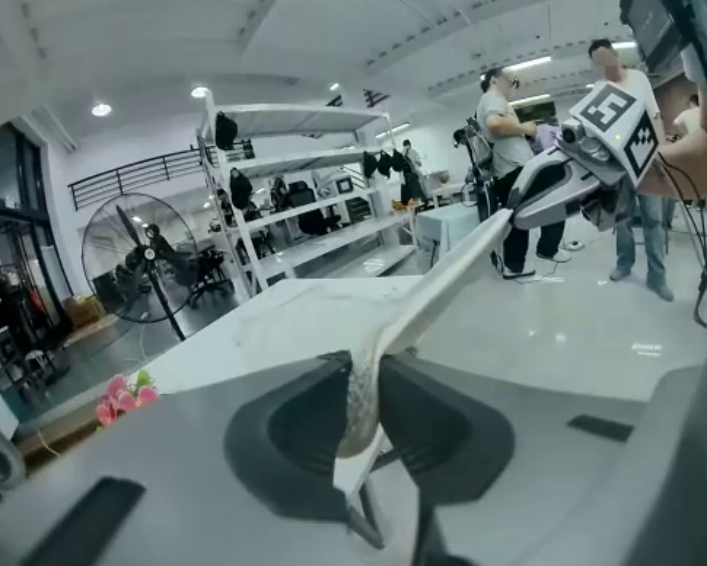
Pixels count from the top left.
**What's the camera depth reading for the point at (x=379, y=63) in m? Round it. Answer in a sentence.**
I'd estimate 2.2 m.

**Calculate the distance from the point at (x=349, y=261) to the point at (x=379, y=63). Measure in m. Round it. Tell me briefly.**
About 2.9 m apart.

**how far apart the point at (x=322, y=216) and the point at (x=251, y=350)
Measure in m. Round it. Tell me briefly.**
3.0 m

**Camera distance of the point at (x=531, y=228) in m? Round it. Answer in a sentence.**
The point at (x=531, y=228) sits about 0.2 m away.

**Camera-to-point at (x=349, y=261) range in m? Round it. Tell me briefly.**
About 2.9 m from the camera.

